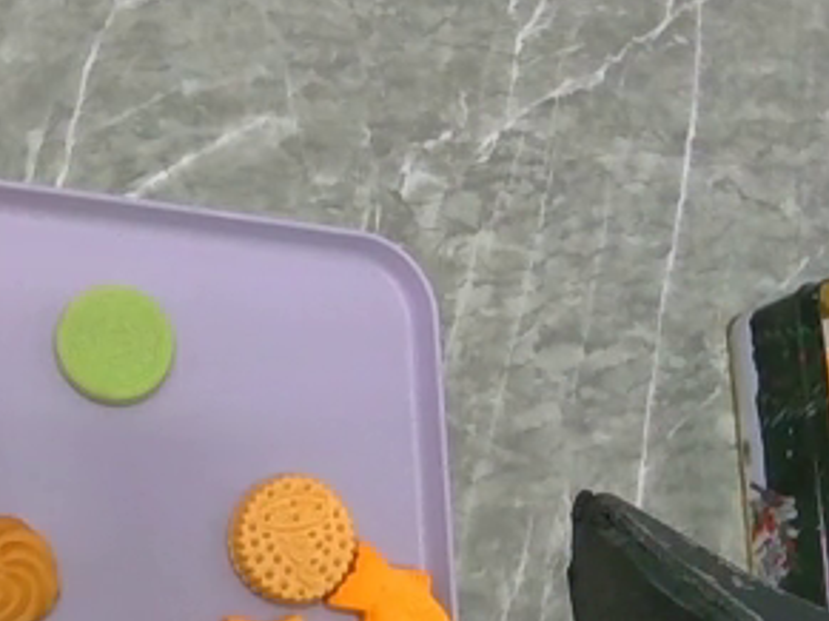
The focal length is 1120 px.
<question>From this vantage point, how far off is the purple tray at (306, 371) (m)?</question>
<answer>Approx. 0.448 m.</answer>
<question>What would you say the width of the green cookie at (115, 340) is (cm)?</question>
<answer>Approx. 4.3 cm.</answer>
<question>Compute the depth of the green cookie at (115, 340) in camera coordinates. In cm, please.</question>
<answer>Approx. 41.5 cm.</answer>
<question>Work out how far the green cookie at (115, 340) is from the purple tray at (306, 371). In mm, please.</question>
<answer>Approx. 79 mm.</answer>
